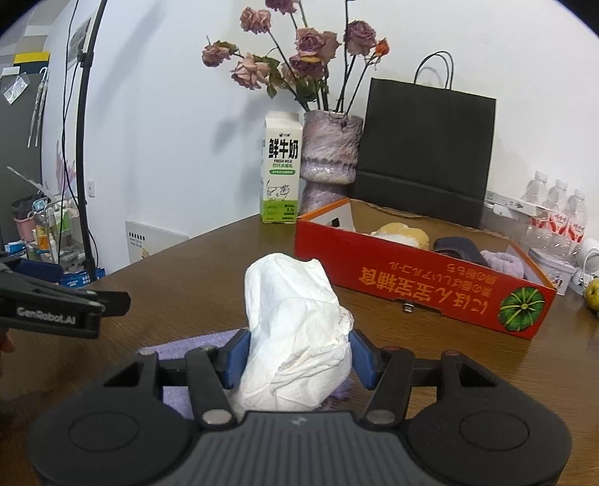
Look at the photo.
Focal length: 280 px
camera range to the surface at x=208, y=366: 0.08 m
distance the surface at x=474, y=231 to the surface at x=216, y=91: 0.77 m
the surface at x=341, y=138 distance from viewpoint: 0.49 m
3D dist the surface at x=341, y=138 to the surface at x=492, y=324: 0.42 m
